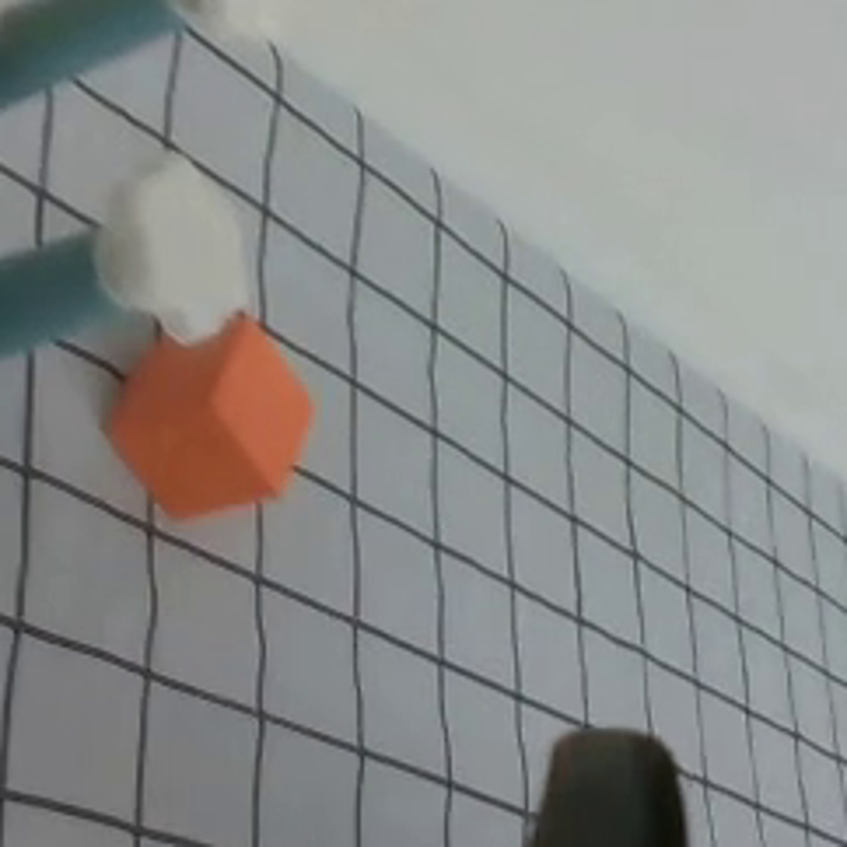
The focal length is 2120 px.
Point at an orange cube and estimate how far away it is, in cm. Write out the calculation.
Position in the image: (211, 425)
Opposite edges: (135, 472), (288, 366)
Size in pixels = sqrt((288 - 135)**2 + (472 - 366)**2) = 186 px
Actual size ~ 4.9 cm
Depth = focal length * actual size / size in pixels = 2120 * 4.9 / 186 = 55.8 cm
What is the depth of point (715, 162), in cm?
74.0
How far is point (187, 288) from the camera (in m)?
0.327
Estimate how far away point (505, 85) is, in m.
0.703
